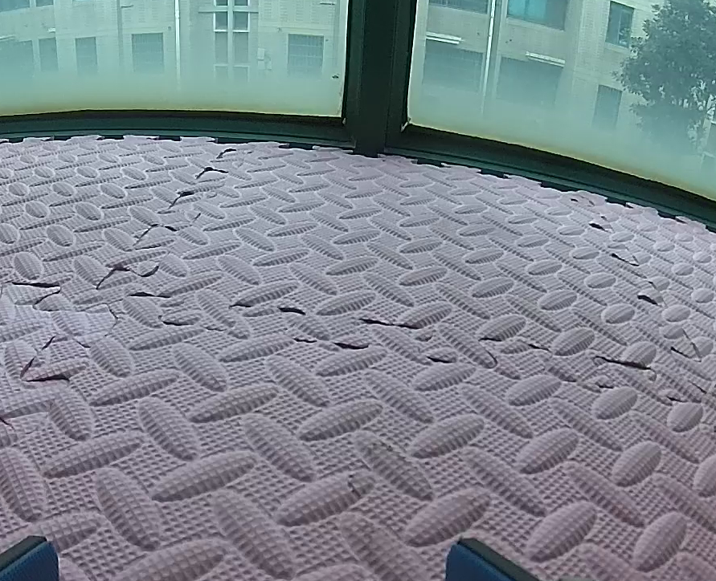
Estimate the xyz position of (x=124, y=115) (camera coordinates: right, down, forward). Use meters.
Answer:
(-0.226, -0.187, 0.557)

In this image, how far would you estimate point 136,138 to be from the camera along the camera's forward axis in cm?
50.5

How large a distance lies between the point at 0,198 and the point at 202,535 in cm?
33.1

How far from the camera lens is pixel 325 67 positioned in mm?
543

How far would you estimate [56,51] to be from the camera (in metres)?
0.54

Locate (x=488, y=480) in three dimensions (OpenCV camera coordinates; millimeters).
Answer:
(44, 60, 186)

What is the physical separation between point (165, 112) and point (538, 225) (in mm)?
370

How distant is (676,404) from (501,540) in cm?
13.1

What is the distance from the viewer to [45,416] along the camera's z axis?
0.610 ft

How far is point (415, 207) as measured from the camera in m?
0.40

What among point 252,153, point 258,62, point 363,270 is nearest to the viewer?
point 363,270

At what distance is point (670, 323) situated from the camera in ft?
1.02

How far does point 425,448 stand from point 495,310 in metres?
0.11

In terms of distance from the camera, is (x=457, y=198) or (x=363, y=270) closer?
(x=363, y=270)

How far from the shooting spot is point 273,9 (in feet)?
1.70

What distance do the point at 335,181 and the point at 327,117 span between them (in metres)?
0.16

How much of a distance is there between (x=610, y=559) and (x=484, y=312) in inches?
5.69

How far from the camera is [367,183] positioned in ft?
1.43

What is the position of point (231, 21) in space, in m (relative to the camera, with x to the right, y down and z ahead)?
(-0.108, -0.264, 0.525)

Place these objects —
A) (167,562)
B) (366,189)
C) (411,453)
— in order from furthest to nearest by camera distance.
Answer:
(366,189), (411,453), (167,562)

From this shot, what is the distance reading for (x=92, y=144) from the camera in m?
0.49

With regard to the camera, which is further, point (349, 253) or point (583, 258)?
point (583, 258)

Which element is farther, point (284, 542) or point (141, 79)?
point (141, 79)
